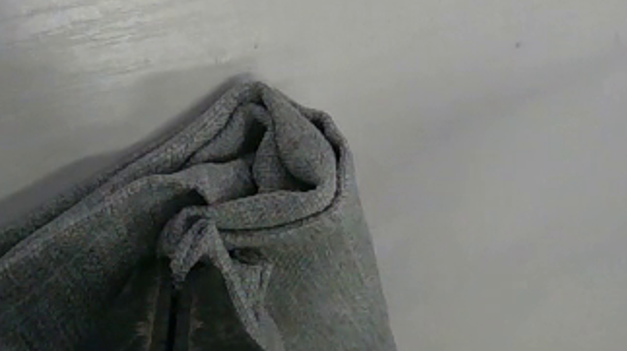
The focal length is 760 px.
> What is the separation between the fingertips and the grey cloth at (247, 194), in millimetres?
21 mm
